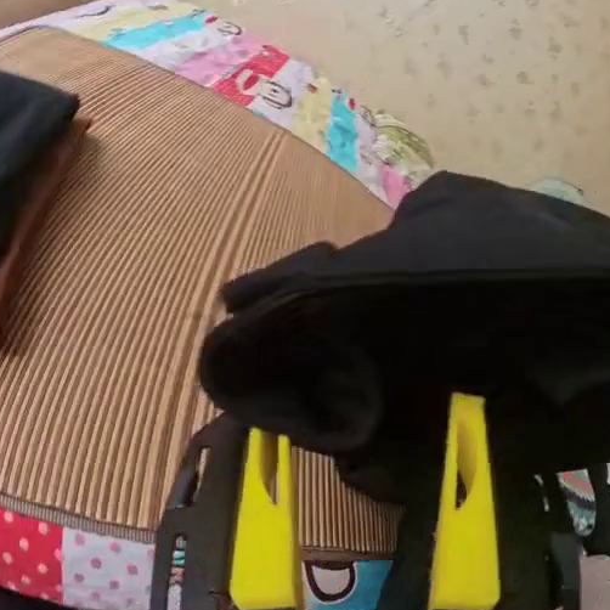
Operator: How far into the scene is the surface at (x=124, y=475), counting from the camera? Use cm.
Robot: I'd say 22.7 centimeters.
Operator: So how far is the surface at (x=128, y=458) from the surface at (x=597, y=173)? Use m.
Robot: Approximately 2.147 meters.
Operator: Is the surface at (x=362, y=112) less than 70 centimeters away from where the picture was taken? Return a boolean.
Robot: false
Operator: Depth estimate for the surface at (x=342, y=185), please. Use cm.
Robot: Estimated at 77.6 centimeters.
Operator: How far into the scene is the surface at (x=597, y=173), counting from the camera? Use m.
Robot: Maybe 1.337 meters.
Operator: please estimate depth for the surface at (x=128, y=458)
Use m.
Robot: I'd estimate 0.237 meters.
